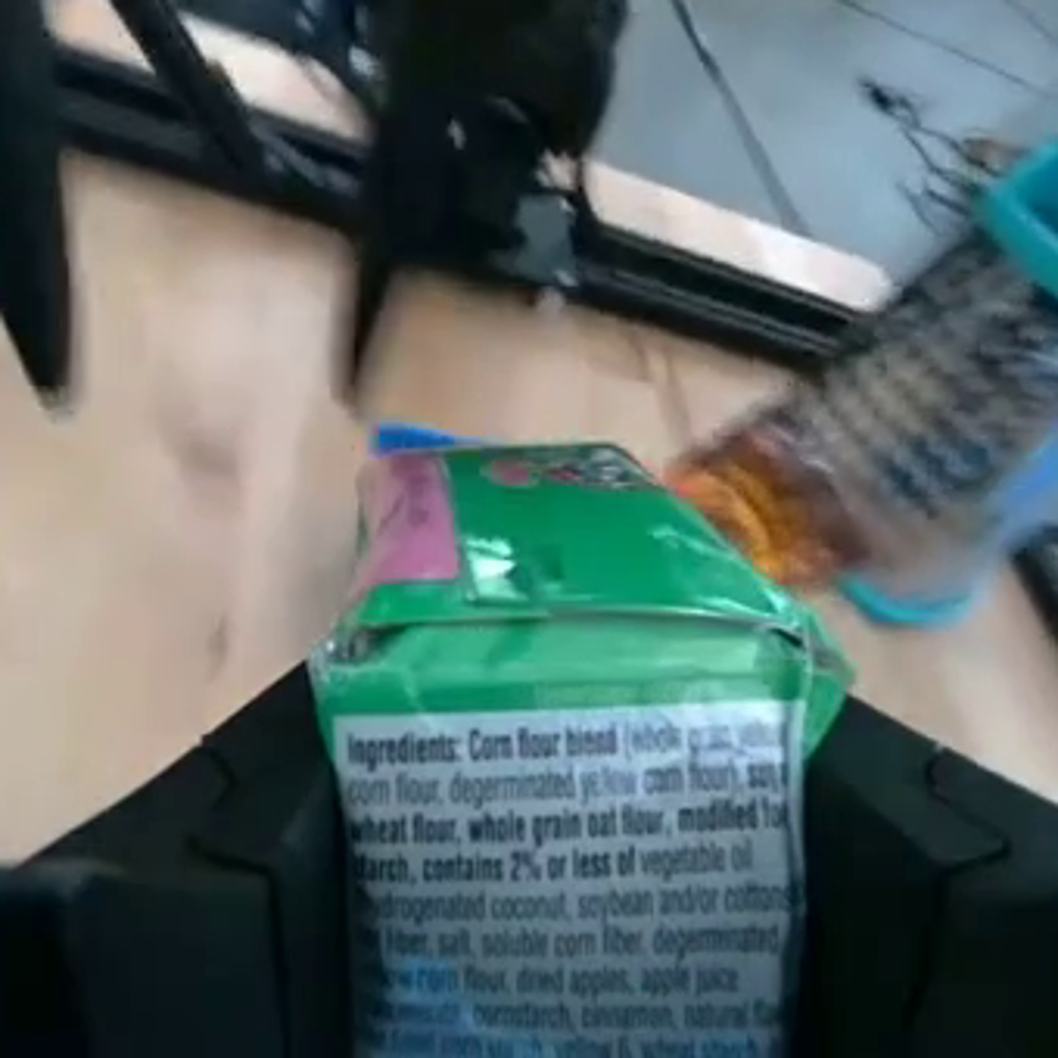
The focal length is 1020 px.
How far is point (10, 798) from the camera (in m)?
0.312
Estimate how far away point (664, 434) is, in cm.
57.3
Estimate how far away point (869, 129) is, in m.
3.726
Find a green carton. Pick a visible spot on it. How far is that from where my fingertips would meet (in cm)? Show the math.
Where the fingertips would meet: at (547, 666), depth ~ 10.9 cm
Green carton: at (564, 760), depth ~ 7.3 cm
Ahead = object depth - fingertip depth = 7.3 - 10.9 = -3.6 cm
Right of the fingertips ~ -0.2 cm
Down from the fingertips ~ 0.1 cm
Distance = sqrt(ahead**2 + right**2 + down**2) = sqrt((-3.6)**2 + (-0.2)**2 + 0.1**2) = 3.6 cm
